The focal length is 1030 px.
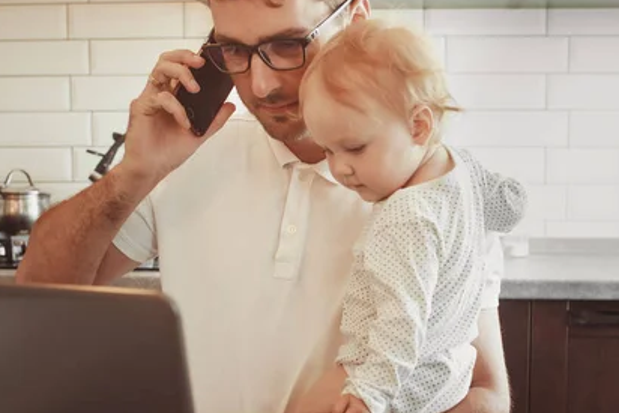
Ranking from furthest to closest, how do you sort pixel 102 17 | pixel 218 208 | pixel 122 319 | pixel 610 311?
1. pixel 102 17
2. pixel 610 311
3. pixel 218 208
4. pixel 122 319

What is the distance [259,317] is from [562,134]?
5.37 feet

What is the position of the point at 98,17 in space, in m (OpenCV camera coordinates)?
(-0.61, -0.55, 3.01)

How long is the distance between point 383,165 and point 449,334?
0.24 metres

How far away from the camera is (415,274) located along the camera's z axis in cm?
128

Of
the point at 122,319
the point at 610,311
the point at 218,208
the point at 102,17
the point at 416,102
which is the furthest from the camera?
the point at 102,17

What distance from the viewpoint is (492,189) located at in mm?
1501

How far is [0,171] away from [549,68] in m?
1.63

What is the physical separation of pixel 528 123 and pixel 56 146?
1.38 metres

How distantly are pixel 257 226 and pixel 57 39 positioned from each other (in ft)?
5.53

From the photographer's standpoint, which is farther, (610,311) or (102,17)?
(102,17)

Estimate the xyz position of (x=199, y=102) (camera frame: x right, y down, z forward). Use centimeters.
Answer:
(-16, -15, 150)

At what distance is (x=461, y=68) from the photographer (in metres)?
2.92

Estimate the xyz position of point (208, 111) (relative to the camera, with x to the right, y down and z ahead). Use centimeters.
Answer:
(-15, -14, 151)

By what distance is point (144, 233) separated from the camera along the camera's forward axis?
164 centimetres

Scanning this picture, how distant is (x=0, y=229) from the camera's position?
2.80m

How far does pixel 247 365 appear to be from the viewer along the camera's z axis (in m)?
1.51

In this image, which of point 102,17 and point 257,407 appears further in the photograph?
point 102,17

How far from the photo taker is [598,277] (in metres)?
2.40

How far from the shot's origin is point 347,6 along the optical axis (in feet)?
4.93

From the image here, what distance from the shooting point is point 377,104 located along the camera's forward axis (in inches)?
52.2

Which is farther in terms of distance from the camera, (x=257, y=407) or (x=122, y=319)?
(x=257, y=407)

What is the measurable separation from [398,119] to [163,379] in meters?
0.76
